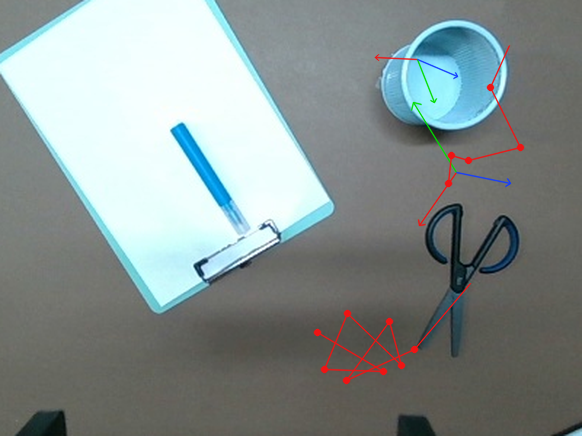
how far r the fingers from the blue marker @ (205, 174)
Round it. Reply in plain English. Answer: Measured at the fingertips, my distance to the blue marker @ (205, 174) is 0.42 m.
